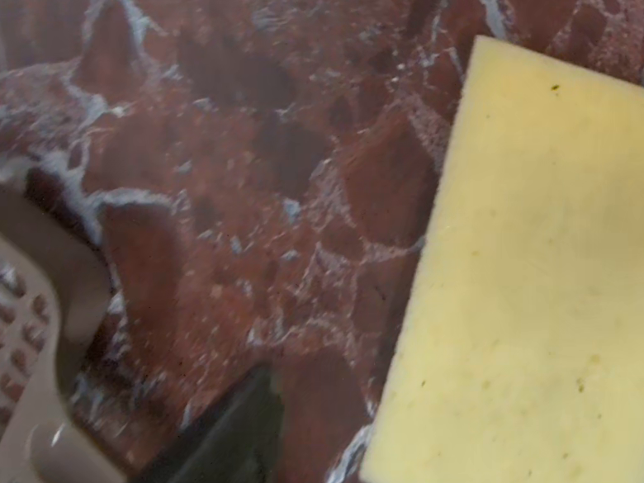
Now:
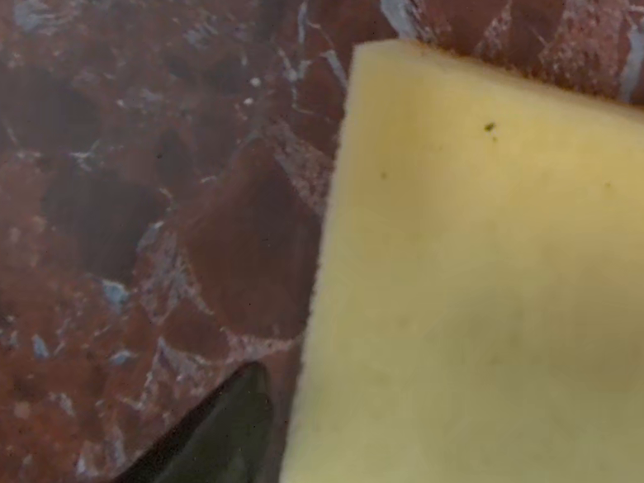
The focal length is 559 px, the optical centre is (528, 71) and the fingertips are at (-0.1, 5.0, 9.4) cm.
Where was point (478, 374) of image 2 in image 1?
[539, 251]
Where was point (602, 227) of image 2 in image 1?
[623, 154]
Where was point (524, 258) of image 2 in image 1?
[572, 174]
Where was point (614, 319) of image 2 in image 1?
[629, 217]
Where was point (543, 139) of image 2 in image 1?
[587, 96]
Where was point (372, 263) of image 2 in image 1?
[476, 172]
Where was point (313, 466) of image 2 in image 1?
[425, 312]
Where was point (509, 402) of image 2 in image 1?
[558, 271]
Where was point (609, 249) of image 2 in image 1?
[627, 169]
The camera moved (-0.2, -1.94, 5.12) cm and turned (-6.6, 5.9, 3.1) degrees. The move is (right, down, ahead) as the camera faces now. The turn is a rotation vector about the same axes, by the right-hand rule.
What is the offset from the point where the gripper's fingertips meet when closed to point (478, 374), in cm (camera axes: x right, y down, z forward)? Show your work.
Same point in image 1: (539, 251)
Lens distortion: small
Without the rotation = (539, 251) rotated by (6.6, -5.9, -3.1) degrees = (490, 183)
Disparity in y = 183 − 374 = -191 px
Pixels from centre = 183 − 71 = 112 px
Depth = (focal length × move down − pixels from centre × move ahead) / disparity = (559 × (-1.94) − 112 × 5.12) / (-191) = (-1084.46 − 573.44) / (-191) = -1657.9 / (-191) = 8.7 cm
Right of the camera ≈ -0.8 cm
Down from the camera ≈ 4.4 cm
Offset = (right, down, depth) − fingertips = (-0.8, 4.4, 8.7) − (-0.1, 5.0, 9.4) = (-0.7, -0.6, -0.7) cm
Between the fingers? yes
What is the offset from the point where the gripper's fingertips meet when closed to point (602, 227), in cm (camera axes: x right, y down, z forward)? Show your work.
Same point in image 1: (623, 154)
Lens distortion: small
Without the rotation = (623, 154) rotated by (6.6, -5.9, -3.1) degrees = (566, 85)
Disparity in y = 85 − 227 = -142 px
Pixels from centre = 85 − 71 = 14 px
Depth = (focal length × move down − pixels from centre × move ahead) / disparity = (559 × (-1.94) − 14 × 5.12) / (-142) = (-1084.46 − 71.68) / (-142) = -1156.14 / (-142) = 8.1 cm
Right of the camera ≈ 1.1 cm
Down from the camera ≈ 2.1 cm
Offset = (right, down, depth) − fingertips = (1.1, 2.1, 8.1) − (-0.1, 5.0, 9.4) = (1.2, -2.9, -1.3) cm
Between the fingers? no
